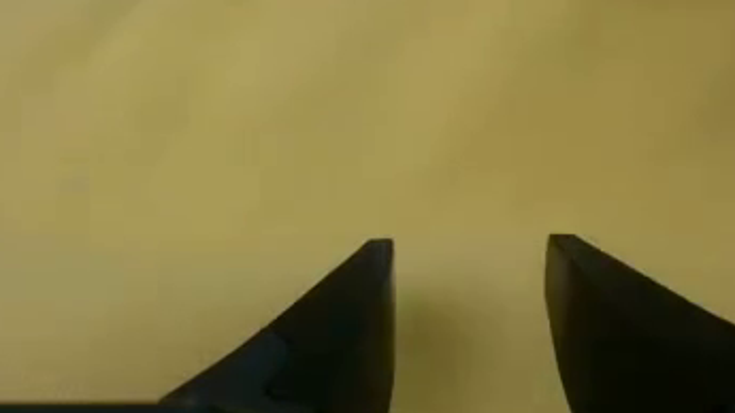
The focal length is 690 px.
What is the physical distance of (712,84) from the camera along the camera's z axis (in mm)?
131

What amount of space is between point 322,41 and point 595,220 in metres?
0.07

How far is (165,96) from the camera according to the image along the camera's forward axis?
144mm

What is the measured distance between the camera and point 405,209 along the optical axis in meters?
0.12

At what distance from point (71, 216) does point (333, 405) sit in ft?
0.30

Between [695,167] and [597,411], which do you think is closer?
[597,411]

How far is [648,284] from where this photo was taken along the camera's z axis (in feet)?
0.28

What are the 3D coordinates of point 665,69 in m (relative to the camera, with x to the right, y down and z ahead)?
(0.060, -0.027, 0.133)

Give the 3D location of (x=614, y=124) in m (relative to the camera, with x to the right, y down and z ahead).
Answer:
(0.048, -0.016, 0.130)

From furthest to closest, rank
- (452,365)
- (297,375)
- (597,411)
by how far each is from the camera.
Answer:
(452,365), (597,411), (297,375)

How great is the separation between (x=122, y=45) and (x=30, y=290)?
0.06m

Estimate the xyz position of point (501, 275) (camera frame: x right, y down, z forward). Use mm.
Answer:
(23, 12, 119)

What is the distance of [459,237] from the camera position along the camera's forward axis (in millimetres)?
123

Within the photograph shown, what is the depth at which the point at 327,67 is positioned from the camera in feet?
0.47

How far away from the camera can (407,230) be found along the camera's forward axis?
4.86 inches

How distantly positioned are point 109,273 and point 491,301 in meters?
0.07

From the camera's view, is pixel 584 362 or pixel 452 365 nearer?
pixel 584 362

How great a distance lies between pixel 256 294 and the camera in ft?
0.40

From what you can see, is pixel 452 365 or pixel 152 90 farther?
pixel 152 90

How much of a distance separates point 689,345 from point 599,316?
0.61 inches

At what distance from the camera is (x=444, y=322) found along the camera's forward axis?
11.7cm

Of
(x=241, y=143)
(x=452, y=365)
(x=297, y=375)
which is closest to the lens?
(x=297, y=375)

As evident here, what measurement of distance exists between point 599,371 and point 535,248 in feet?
0.13
